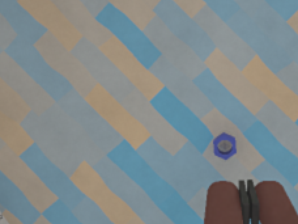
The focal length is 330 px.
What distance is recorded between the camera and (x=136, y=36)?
0.30 metres

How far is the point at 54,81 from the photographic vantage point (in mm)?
321

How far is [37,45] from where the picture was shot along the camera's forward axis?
31.9 centimetres

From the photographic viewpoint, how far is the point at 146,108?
306 mm

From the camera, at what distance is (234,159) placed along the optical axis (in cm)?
29.6

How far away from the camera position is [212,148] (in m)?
0.30

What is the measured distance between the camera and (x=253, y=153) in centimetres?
29.2

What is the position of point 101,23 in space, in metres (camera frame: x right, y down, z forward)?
(-0.041, -0.079, 0.305)

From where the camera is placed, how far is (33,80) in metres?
0.33

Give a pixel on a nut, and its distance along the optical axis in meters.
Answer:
(225, 153), 0.290 meters
